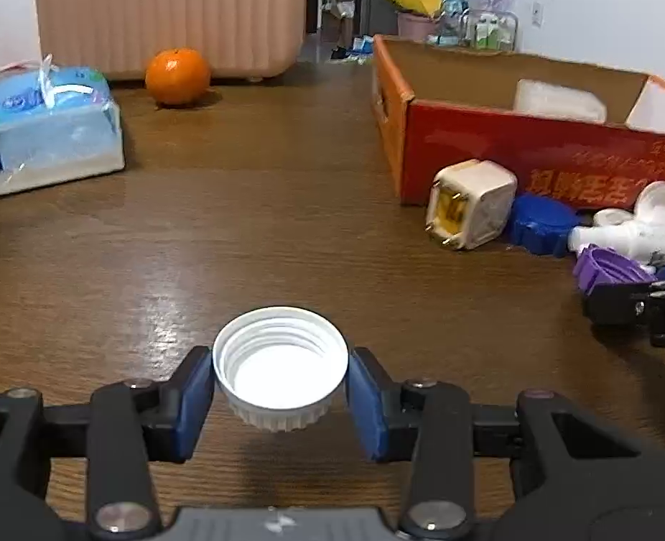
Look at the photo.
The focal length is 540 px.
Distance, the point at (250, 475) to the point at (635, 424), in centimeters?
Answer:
15.9 centimeters
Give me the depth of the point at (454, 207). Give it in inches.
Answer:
11.5 inches
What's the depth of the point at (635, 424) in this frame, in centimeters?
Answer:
19.7 centimeters
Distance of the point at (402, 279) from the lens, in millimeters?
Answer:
275 millimeters
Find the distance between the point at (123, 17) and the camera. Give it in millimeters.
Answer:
479 millimeters
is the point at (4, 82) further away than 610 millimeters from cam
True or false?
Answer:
false
